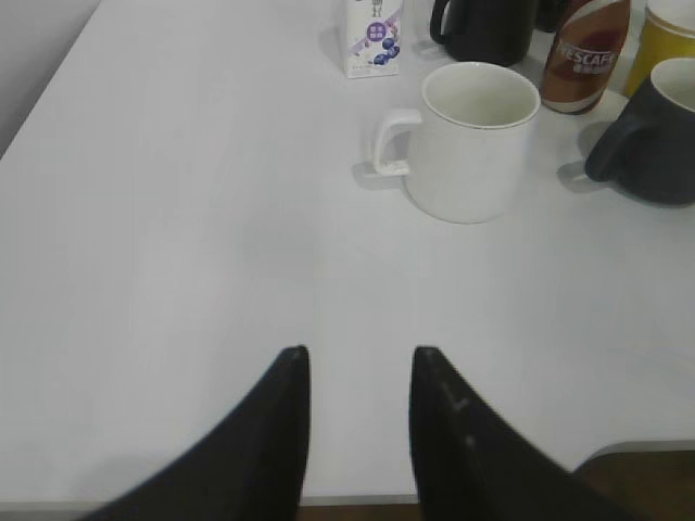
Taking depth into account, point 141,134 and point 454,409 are four hundred forty-one millimetres apart.
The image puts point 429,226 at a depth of three hundred ninety-eight millimetres.
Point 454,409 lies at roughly eighty-nine millimetres from the camera.
